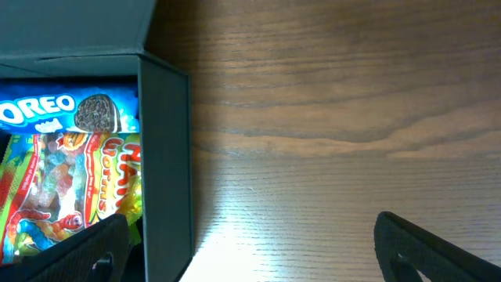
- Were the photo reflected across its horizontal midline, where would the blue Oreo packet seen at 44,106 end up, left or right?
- left
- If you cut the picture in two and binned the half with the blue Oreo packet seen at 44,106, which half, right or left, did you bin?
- left
